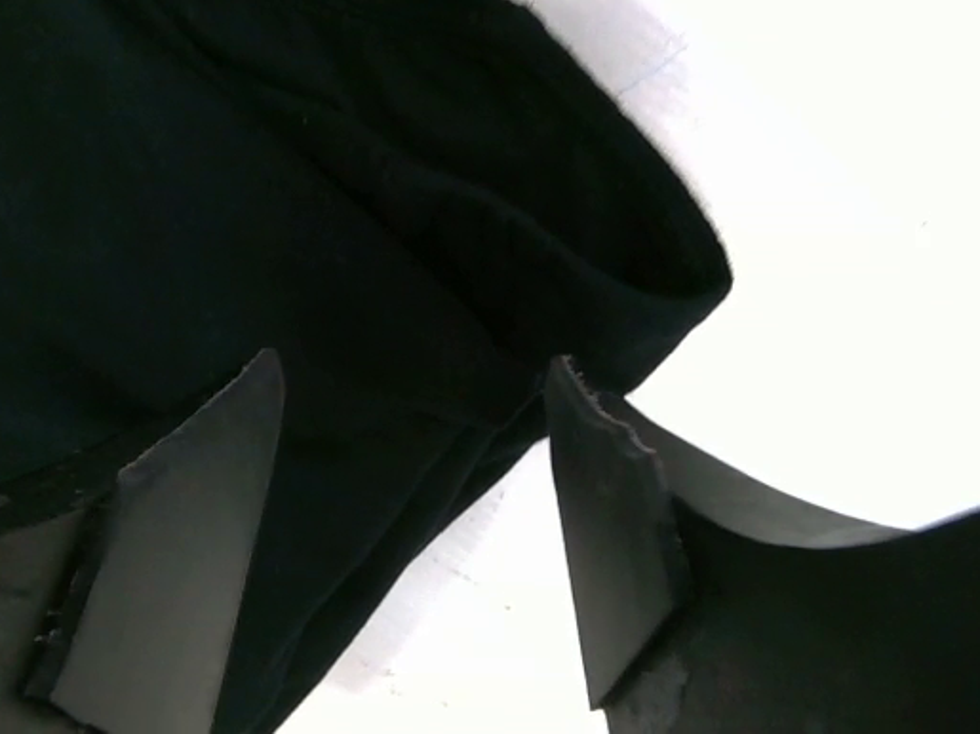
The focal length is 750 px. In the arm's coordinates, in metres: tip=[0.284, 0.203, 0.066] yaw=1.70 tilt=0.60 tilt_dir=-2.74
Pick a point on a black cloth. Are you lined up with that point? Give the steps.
Black cloth: at (183, 111)
Going straight down, the gripper lands at: (433, 333)
Error right in the image ≈ -0.058 m
Error up in the image ≈ 0.048 m
Image right, in the arm's axes = (cos(yaw), sin(yaw)) = (cos(1.70), sin(1.70)) = (-0.129, 0.992)
Image up, in the arm's axes = (-sin(yaw), cos(yaw)) = (-0.992, -0.129)
Move = error right * image right + error up * image up = -0.058 * (-0.129, 0.992) + 0.048 * (-0.992, -0.129) = (-0.040, -0.064) m
Goal = tip + move = (0.284, 0.203) + (-0.040, -0.064) = (0.244, 0.139) m
Distance to move = sqrt((-0.040)^2 + (-0.064)^2) = 0.075 m
Lined up (within 0.02 m)? 0.075 >= 0.02, so no
